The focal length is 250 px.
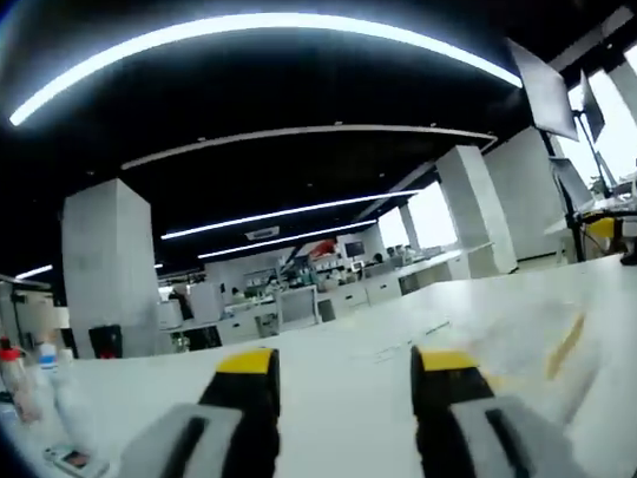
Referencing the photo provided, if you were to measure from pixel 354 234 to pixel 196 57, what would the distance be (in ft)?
14.439

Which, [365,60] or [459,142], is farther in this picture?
[459,142]

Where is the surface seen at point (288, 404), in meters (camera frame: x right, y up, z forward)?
(-0.061, -0.297, 0.376)

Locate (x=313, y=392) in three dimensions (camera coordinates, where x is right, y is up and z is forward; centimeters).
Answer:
(-1.6, -29.2, 41.2)

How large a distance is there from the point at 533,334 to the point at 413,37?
2.087 meters

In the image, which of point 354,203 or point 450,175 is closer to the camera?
point 450,175

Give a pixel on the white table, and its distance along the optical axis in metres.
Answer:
(347,367), 0.499 metres

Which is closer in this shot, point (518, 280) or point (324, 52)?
point (518, 280)

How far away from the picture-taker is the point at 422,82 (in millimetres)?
2299

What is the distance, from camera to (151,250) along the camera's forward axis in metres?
2.916

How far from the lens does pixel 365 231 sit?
5.149 metres

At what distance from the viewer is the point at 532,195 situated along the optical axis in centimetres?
327.1

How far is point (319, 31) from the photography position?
1.511 meters

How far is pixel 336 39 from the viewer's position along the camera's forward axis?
1.630 m

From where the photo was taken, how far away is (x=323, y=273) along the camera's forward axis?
16.184 ft

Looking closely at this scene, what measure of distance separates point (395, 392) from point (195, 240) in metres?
5.301

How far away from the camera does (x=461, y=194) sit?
390.3 cm

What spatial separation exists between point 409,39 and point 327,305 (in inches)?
102.31
